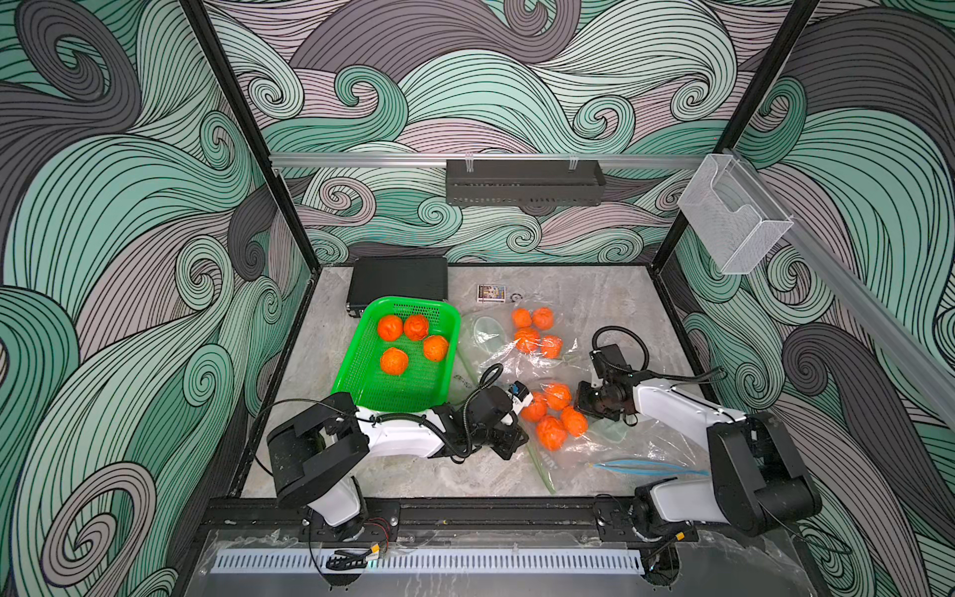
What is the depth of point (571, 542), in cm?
72.6
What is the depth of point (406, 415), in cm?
55.7
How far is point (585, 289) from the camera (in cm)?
117.1
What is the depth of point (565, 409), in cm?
86.1
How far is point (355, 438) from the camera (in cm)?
44.8
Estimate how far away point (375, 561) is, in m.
0.710
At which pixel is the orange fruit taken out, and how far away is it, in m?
(391, 327), 0.987 m
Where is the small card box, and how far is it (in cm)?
(486, 293), 113.5 cm
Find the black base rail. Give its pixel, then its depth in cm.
(381, 517), 74.6 cm
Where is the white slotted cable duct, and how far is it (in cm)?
(569, 561), 71.0 cm
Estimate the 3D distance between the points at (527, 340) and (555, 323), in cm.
13.3
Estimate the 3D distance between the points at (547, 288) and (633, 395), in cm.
57.1
